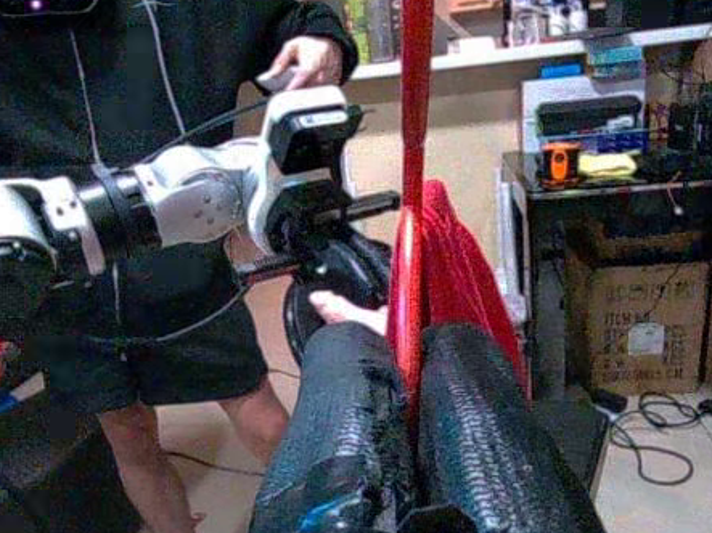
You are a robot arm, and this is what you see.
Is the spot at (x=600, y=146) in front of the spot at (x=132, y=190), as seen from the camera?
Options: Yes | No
No
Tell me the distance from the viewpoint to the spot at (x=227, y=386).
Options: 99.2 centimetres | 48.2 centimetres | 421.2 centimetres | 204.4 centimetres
99.2 centimetres
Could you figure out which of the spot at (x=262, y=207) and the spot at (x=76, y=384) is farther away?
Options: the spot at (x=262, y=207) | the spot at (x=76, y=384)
the spot at (x=76, y=384)
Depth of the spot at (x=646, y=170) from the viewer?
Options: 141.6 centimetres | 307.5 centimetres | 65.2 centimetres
141.6 centimetres
